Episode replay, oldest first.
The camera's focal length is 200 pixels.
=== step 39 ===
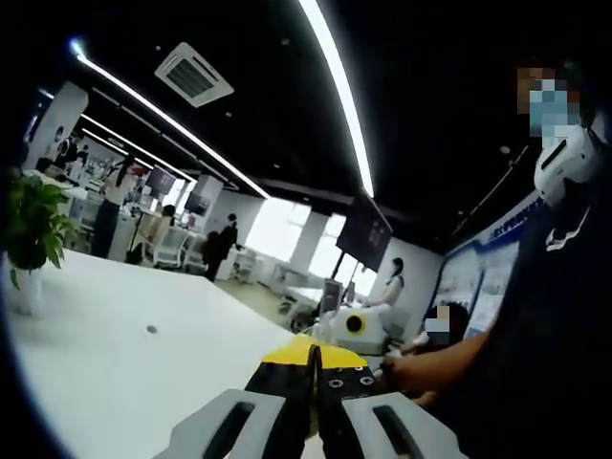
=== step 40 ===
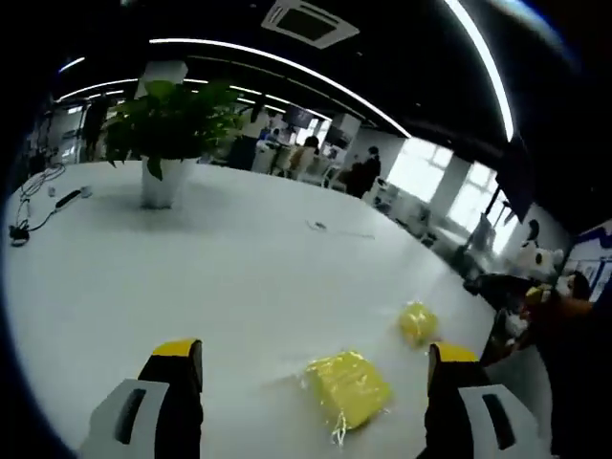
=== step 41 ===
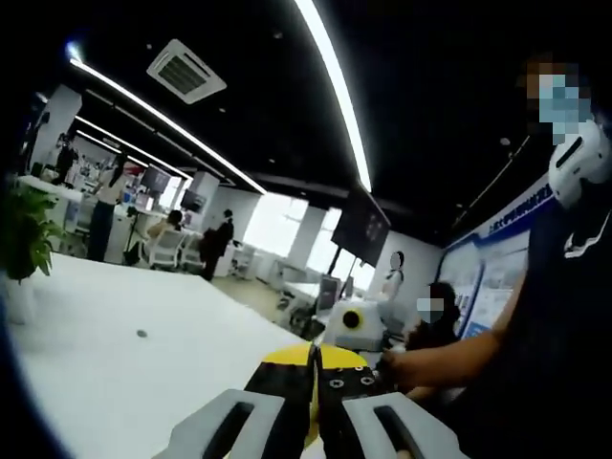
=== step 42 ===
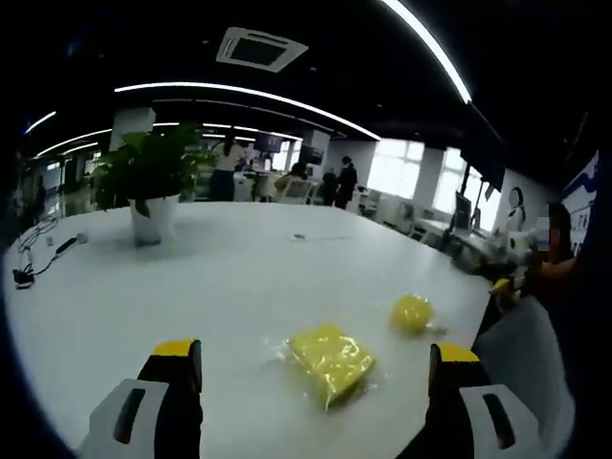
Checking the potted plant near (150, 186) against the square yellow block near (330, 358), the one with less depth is the square yellow block.
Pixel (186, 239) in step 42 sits 48 cm from the camera.
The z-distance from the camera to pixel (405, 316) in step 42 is 32 cm.
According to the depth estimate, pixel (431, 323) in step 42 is 35 cm from the camera.
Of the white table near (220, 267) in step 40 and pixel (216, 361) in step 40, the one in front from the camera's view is pixel (216, 361) in step 40.
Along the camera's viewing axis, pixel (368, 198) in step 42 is 424 cm out.
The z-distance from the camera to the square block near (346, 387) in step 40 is 18 cm.
